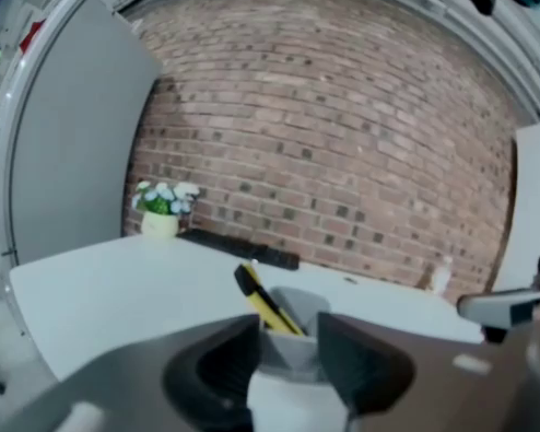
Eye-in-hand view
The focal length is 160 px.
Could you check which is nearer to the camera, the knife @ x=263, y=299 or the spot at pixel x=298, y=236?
The knife @ x=263, y=299

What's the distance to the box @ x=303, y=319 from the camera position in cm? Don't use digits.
Twenty centimetres

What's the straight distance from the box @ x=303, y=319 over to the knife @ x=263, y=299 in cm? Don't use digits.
Nine centimetres

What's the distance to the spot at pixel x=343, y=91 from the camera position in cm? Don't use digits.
Fifty-four centimetres

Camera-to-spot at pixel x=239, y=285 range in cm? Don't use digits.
Sixteen centimetres

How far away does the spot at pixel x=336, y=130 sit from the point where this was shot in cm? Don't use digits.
Fifty-five centimetres

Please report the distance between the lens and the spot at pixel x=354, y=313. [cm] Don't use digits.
Thirty-one centimetres

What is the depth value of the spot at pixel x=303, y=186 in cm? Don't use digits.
Fifty-eight centimetres

